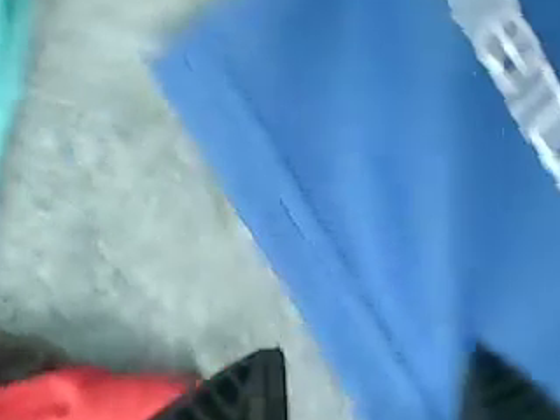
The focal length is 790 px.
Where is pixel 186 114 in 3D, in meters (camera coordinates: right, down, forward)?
(-0.025, -0.025, 0.212)

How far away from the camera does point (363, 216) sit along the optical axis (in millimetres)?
201

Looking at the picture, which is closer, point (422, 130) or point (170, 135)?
point (422, 130)

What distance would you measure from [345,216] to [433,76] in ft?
0.135

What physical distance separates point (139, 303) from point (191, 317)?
0.050 feet

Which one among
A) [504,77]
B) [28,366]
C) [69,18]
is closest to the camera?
[504,77]

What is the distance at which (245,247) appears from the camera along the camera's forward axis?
0.711ft

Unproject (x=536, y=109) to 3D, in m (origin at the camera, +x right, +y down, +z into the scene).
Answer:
(0.063, -0.025, 0.190)

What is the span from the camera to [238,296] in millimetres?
220

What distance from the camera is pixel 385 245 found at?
0.657 ft

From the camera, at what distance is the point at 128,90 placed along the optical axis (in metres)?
0.214

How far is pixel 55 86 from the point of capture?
217 mm

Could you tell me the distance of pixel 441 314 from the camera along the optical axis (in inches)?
7.87

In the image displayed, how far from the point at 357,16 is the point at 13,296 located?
0.125 meters

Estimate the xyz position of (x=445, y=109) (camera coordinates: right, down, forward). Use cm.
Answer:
(4.1, -2.5, 19.2)

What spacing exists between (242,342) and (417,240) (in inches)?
2.34

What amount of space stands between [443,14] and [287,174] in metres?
0.055

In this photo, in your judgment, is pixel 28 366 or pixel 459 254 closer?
pixel 459 254

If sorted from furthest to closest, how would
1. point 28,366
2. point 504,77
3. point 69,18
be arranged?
point 28,366, point 69,18, point 504,77

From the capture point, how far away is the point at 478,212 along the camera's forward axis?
0.638 feet

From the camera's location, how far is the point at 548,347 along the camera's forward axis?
0.196 meters

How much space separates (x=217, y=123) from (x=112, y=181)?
34 mm

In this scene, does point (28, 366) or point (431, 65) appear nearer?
point (431, 65)
